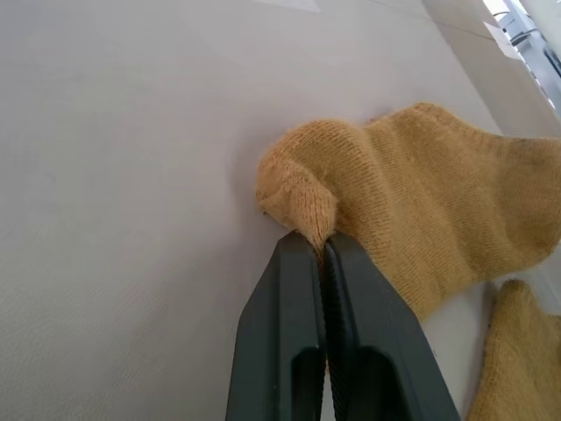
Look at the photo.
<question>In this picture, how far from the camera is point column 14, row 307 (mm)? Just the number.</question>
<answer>67</answer>
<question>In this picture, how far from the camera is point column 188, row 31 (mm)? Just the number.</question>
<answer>127</answer>
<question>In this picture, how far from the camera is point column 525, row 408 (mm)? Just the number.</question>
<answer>133</answer>
